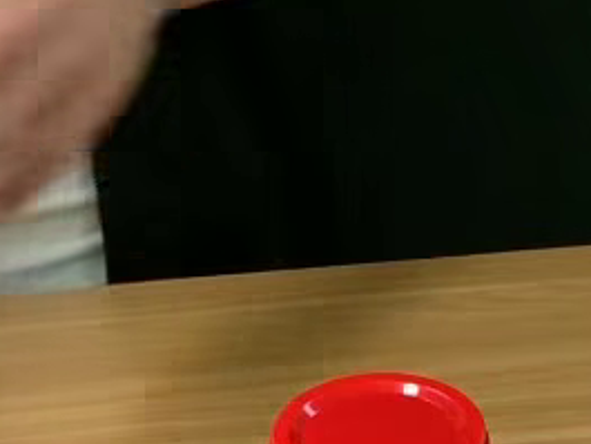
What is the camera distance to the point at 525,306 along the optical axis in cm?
55.3

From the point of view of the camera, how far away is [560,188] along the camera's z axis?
0.911 metres

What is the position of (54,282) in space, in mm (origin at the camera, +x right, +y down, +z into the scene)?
(-189, 48, 682)

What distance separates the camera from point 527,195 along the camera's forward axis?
2.988 ft

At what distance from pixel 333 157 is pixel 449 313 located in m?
0.288

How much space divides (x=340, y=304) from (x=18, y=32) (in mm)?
301

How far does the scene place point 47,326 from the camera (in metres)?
0.595

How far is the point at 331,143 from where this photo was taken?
0.799 meters

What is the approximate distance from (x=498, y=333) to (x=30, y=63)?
31.3 cm

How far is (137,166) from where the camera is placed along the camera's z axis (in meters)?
0.664

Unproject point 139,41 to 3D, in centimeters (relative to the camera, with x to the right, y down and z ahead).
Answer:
(-7.1, -8.2, 40.0)

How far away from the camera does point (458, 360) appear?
1.631 ft

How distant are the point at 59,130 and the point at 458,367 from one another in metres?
0.260

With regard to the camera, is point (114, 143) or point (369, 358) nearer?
point (369, 358)

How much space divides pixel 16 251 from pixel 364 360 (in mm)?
310

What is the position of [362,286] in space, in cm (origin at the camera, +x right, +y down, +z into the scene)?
(4.7, 4.5, 60.3)

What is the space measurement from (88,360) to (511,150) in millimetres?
522

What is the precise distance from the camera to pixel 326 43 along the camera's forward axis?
0.787 metres

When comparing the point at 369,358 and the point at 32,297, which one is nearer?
the point at 369,358

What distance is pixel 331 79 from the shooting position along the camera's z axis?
811mm
